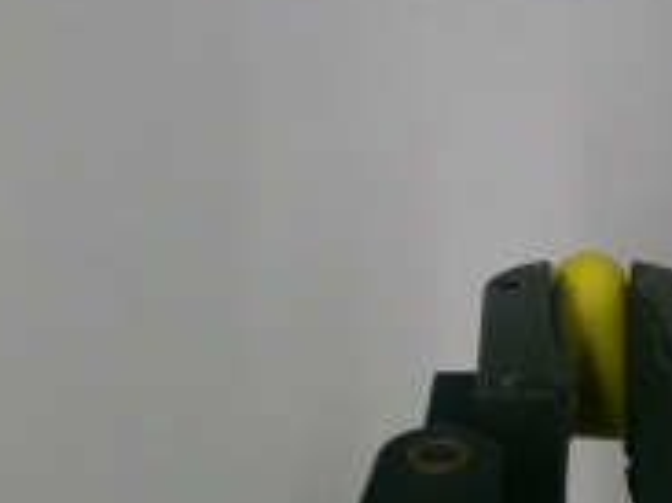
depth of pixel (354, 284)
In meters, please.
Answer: 0.188 m
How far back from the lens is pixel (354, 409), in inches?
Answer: 7.2 in
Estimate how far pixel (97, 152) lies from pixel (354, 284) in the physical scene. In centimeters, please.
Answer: 7.0 cm
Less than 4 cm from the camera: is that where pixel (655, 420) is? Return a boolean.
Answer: False
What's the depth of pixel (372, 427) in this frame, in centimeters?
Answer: 18.1 cm
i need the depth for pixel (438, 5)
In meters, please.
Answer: 0.200 m
